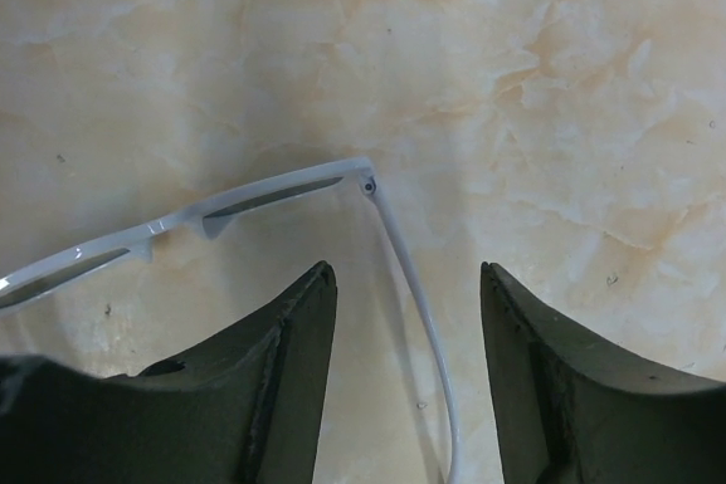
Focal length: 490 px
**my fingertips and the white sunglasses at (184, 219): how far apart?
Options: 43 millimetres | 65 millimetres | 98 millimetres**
98 millimetres

